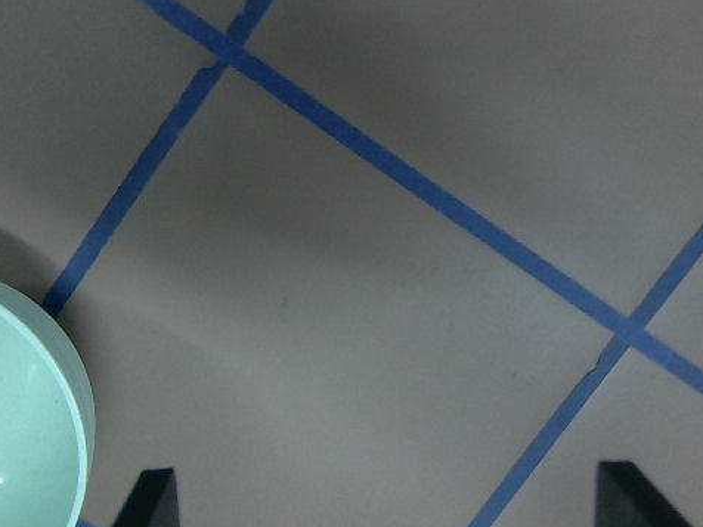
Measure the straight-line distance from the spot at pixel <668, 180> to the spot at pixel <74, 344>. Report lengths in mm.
275

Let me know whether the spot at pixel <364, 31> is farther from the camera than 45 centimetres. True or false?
false

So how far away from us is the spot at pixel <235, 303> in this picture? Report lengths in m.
0.306

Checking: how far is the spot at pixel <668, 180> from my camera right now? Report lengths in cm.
30.8

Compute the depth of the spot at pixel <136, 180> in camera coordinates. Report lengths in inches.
11.5

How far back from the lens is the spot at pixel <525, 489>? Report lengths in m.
0.334

